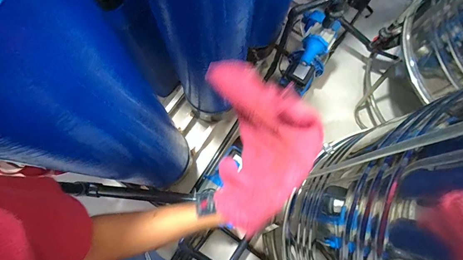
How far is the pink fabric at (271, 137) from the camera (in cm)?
42.1
